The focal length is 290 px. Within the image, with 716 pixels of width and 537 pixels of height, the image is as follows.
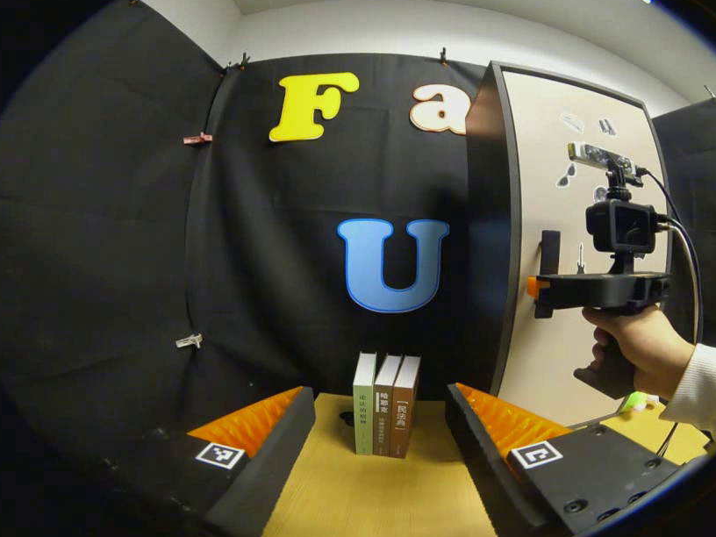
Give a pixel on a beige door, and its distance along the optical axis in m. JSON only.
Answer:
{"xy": [583, 200], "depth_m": 0.331}

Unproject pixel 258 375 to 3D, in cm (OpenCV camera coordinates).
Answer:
(-34.5, 41.8, 85.5)

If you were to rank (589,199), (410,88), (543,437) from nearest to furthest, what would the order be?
(543,437) → (589,199) → (410,88)

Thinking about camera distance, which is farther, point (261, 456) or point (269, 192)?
point (269, 192)

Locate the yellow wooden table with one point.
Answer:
(363,508)

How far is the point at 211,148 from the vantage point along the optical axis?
0.78m

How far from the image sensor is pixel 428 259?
82.1cm

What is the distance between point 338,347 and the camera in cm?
86.6

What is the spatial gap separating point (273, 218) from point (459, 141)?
0.66 m

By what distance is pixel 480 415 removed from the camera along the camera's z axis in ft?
0.36

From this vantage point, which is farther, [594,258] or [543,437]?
[594,258]

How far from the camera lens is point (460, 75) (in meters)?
0.74

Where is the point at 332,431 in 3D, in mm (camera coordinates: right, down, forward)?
(-76, 504, 644)

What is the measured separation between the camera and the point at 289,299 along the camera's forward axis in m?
0.84

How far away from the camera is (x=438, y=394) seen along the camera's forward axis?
2.798 feet

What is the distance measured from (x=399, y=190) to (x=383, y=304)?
39.3cm

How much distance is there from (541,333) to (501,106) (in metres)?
0.44

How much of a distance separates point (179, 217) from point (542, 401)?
106.5cm

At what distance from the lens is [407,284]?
0.83m
